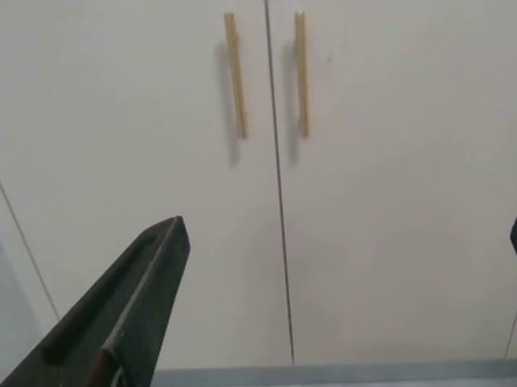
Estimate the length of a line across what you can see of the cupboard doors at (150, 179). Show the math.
Real size ≈ 39.0 cm
Edges: (3, 190), (276, 170)
Size in the image = sqrt((276 - 3)^2 + (190 - 170)^2) = 274 px
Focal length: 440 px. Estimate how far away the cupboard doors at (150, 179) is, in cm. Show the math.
Distance from the camera = focal length * real size / size in the image = 440 * 39.0 / 274 = 62.6 cm
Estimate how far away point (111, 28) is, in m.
0.51
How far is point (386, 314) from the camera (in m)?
0.76
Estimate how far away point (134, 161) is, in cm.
60.1
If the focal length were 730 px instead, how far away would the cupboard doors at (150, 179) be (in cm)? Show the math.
Distance from the camera = focal length * real size / size in the image = 730 * 39.0 / 274 = 103.9 cm
